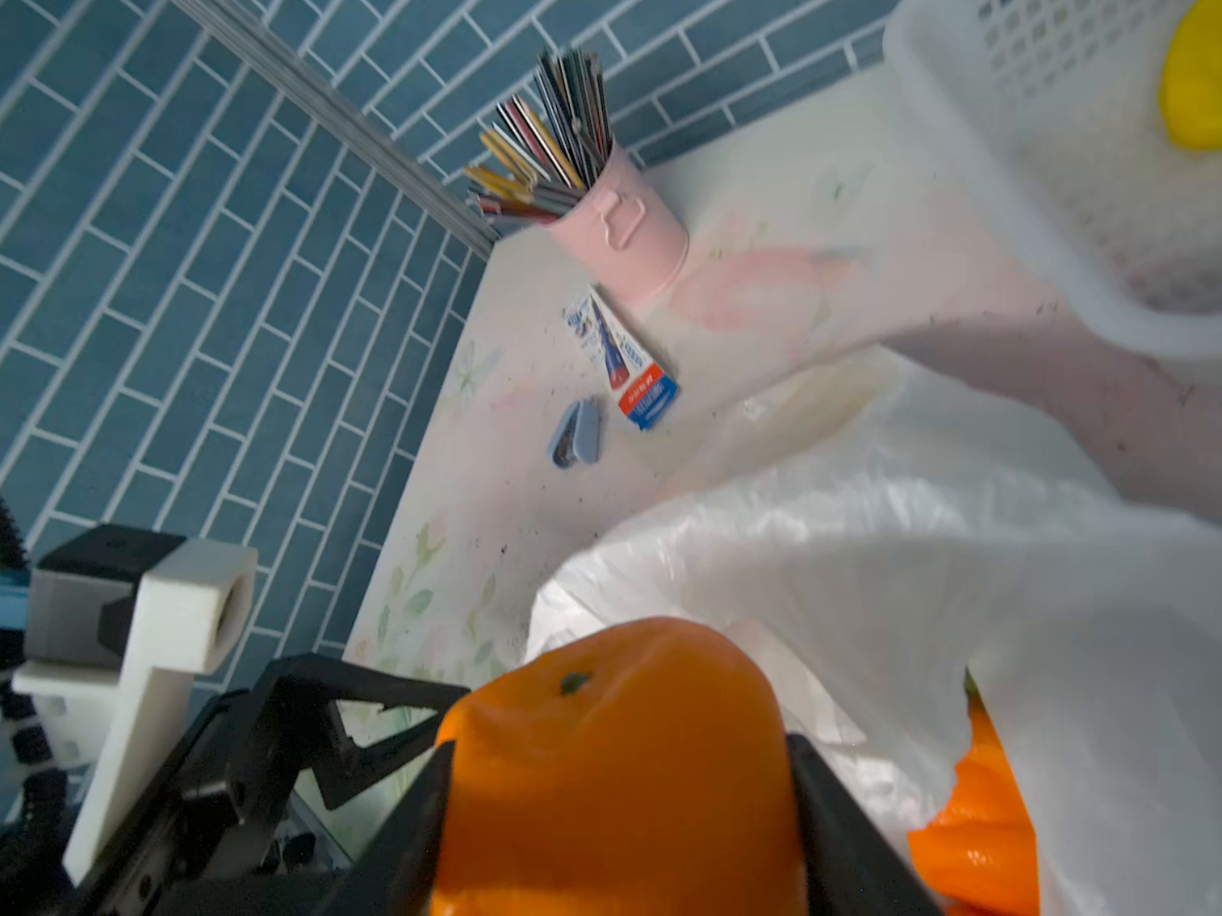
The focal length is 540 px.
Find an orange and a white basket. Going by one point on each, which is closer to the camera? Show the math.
Orange: pixel (621, 800), depth ~ 7.1 cm
White basket: pixel (1208, 258), depth ~ 26.0 cm
Comparison: 7.1 < 26.0
Closer to the camera: orange
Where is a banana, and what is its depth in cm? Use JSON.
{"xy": [1213, 114], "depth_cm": 26.0}
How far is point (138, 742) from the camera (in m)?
0.156
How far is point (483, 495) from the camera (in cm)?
58.6
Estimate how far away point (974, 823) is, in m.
0.196
